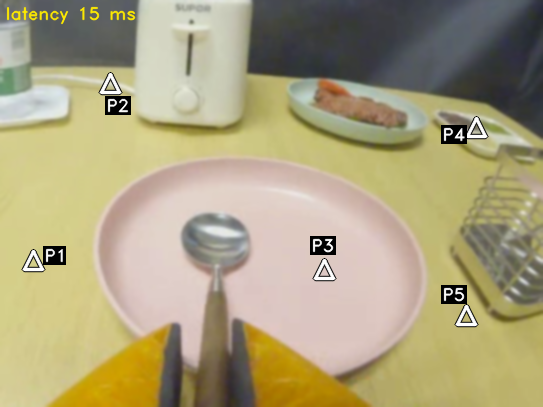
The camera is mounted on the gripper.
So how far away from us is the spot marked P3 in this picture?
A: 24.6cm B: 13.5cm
A
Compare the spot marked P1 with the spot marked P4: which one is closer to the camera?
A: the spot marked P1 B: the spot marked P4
A
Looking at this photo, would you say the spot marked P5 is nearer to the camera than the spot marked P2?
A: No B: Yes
B
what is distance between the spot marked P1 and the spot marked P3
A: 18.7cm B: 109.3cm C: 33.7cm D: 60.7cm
A
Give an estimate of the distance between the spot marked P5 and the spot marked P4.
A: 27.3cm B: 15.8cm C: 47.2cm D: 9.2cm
C
